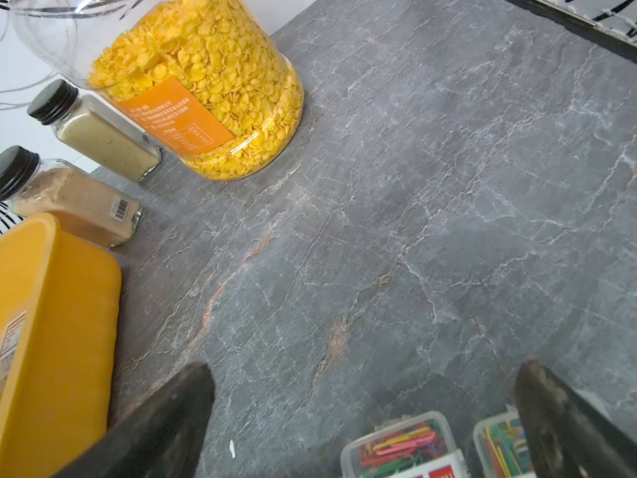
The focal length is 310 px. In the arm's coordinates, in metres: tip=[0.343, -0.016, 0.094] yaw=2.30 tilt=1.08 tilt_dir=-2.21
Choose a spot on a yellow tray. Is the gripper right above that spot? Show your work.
Yellow tray: at (10, 426)
Going straight down, the gripper lands at: (422, 395)
Offset right in the picture ≈ -0.207 m
Offset up in the picture ≈ -0.015 m
Picture right, in the arm's axes = (cos(yaw), sin(yaw)) = (cos(2.30), sin(2.30)) = (-0.666, 0.746)
Picture up, in the arm's axes = (-sin(yaw), cos(yaw)) = (-0.746, -0.666)
Move = offset right × picture right + offset up × picture up = -0.207 × (-0.666, 0.746) + (-0.015) × (-0.746, -0.666) = (0.149, -0.144) m
New position = tip + move = (0.343, -0.016) + (0.149, -0.144) = (0.492, -0.160) m
Distance to move = √(0.149² + (-0.144)²) = 0.207 m
Lined up (within 0.02 m)? 0.207 ≥ 0.02, so no
